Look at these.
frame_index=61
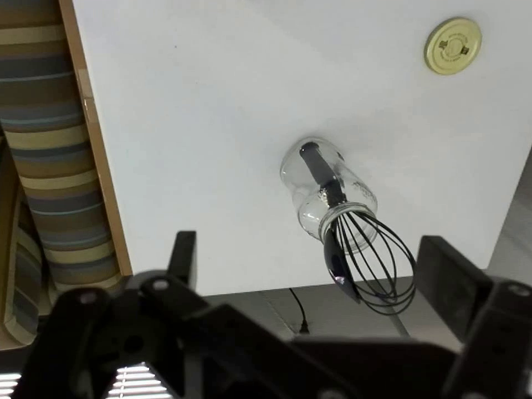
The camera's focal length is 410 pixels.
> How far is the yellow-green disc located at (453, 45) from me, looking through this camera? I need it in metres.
0.523 m
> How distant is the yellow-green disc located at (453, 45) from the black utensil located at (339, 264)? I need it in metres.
0.321 m
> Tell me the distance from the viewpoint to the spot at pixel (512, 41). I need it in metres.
0.542 m
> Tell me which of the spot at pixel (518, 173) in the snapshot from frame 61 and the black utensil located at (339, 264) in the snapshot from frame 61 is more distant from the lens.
The spot at pixel (518, 173) in the snapshot from frame 61
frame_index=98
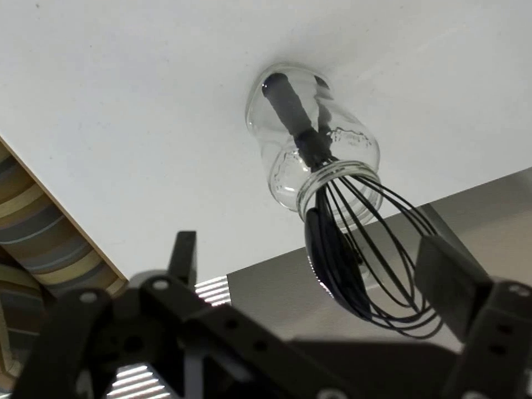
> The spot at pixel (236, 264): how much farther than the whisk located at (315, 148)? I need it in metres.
0.283 m
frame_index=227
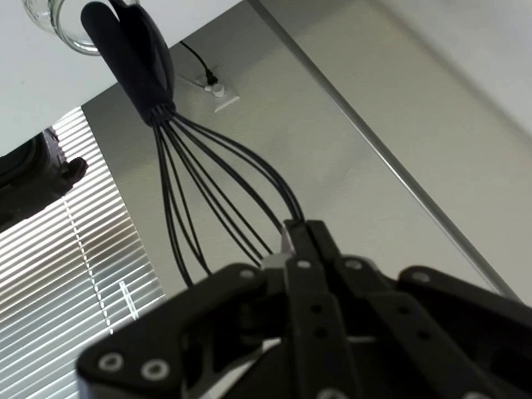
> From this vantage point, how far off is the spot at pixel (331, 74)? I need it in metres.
1.012 m
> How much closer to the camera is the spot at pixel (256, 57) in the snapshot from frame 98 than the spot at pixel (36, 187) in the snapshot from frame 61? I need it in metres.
0.207 m
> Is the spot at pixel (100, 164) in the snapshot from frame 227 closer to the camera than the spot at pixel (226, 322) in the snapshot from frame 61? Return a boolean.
False
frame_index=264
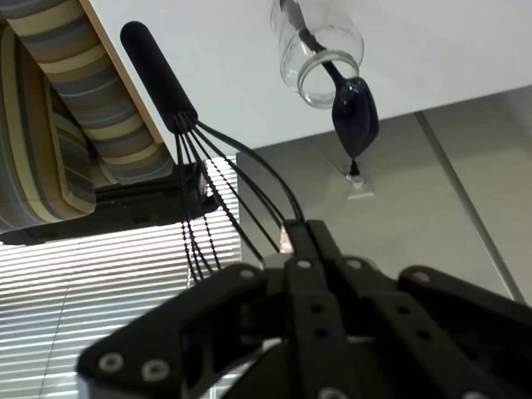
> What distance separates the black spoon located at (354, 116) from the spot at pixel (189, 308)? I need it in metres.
0.318 m
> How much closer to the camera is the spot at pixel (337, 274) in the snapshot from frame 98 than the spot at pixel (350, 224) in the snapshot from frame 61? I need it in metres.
0.171 m
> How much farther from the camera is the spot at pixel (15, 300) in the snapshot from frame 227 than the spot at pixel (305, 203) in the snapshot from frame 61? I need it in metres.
0.516 m
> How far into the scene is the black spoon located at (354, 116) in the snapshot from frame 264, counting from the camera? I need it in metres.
0.384 m
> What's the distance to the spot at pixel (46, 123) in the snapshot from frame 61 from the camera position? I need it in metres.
0.549 m
